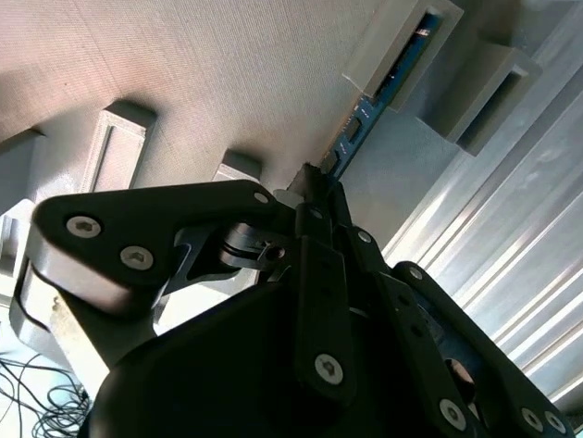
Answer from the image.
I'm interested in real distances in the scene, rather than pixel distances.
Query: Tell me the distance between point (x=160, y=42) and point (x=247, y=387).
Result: 12.3 centimeters.
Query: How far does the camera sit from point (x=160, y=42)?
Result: 13.2 centimeters.
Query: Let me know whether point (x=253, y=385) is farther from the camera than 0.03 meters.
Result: Yes.
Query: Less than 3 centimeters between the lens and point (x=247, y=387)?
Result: No.
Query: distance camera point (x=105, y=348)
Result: 6.7 centimeters.
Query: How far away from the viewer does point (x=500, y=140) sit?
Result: 16.2 centimeters.
